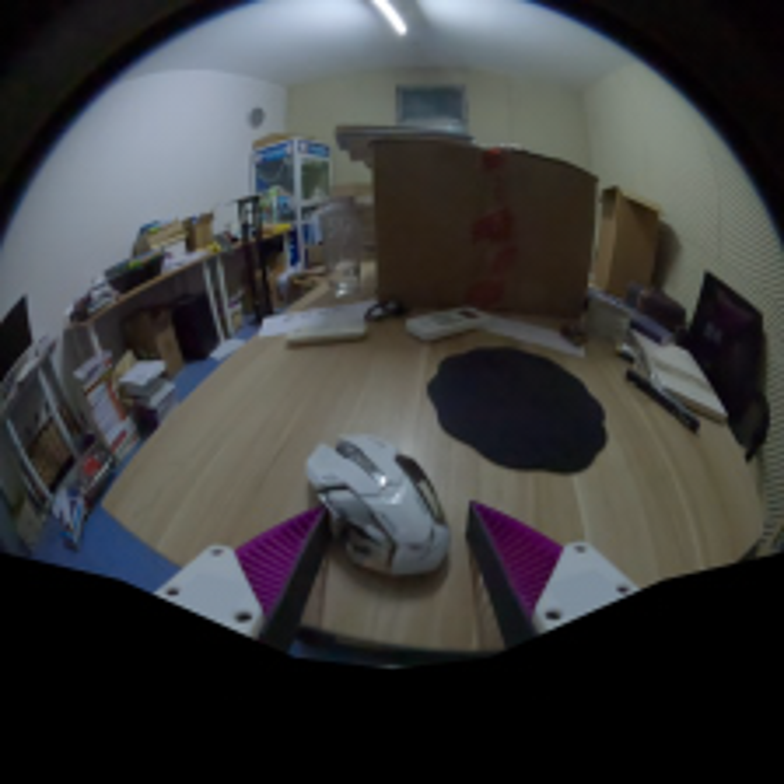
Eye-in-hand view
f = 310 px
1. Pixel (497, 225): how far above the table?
0.165 m.
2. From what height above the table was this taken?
0.188 m.
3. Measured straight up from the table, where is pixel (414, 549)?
0.030 m.
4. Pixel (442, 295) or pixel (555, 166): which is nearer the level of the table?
Pixel (442, 295).
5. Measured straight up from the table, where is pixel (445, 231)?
0.146 m.
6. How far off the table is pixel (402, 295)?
0.025 m.
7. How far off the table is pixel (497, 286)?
0.051 m.
